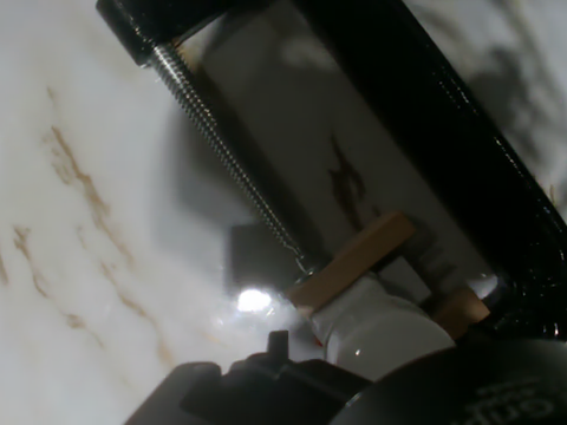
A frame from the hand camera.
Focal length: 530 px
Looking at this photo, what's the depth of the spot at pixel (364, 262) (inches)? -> Roughly 10.9in from the viewpoint.
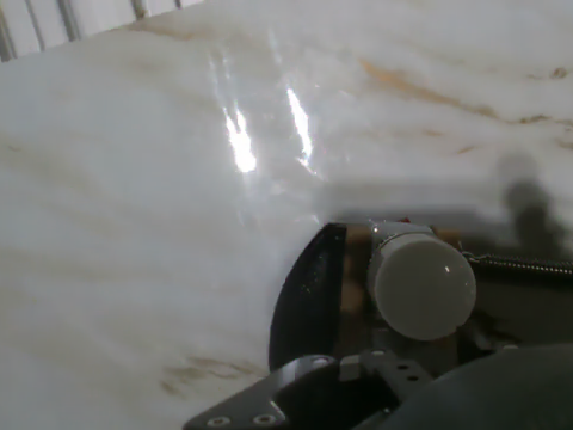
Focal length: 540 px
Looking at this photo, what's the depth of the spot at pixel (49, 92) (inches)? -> Roughly 14.2in from the viewpoint.
